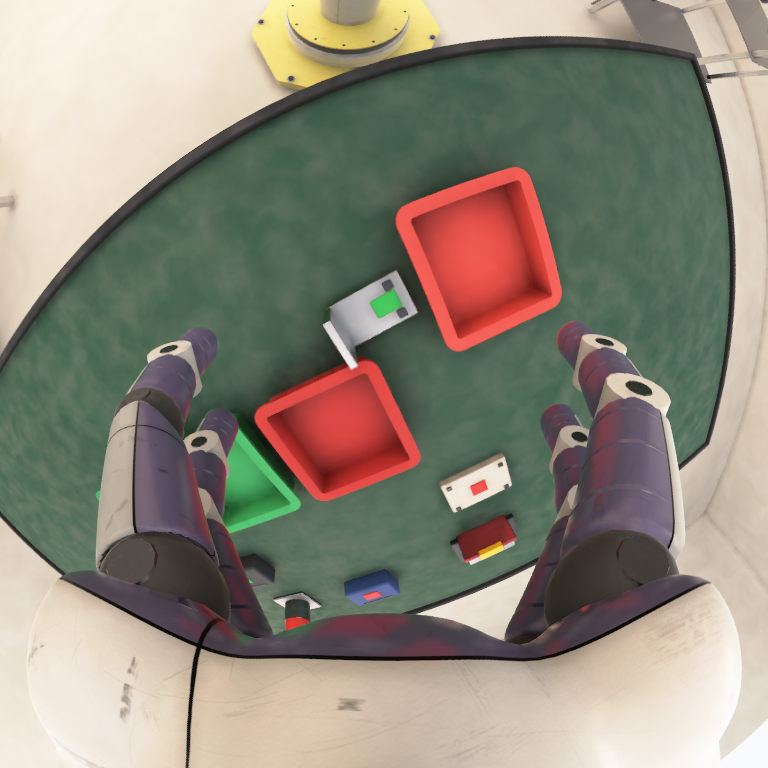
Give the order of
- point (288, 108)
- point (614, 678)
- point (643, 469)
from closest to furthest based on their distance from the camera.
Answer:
1. point (614, 678)
2. point (643, 469)
3. point (288, 108)

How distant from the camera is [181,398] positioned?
0.12 metres

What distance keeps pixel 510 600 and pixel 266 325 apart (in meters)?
3.21

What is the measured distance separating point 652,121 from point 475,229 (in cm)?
34.5

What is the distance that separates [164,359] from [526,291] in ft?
1.14

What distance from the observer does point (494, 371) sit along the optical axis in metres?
0.39

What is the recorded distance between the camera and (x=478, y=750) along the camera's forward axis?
0.02 metres

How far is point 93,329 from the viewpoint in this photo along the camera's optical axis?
0.946ft

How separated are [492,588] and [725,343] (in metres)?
2.49

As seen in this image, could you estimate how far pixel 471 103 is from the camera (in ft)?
0.81

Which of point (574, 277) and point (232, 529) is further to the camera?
point (232, 529)

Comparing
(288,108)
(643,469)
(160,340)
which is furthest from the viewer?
(160,340)

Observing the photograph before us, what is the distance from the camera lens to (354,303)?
1.058 ft

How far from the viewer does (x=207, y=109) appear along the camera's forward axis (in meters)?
0.72

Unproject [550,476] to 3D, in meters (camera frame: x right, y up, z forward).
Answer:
(0.279, -0.155, 0.503)

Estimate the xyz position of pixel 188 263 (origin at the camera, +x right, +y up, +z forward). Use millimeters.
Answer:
(-195, 120, 283)

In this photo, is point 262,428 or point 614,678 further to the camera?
point 262,428

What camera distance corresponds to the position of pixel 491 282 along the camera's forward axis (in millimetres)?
336

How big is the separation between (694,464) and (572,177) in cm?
338.4

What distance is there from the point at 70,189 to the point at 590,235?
1554 millimetres

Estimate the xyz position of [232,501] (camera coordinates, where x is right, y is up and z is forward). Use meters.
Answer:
(-0.215, -0.167, 0.425)

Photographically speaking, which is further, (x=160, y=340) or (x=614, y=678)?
(x=160, y=340)

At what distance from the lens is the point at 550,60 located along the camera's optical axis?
0.719ft
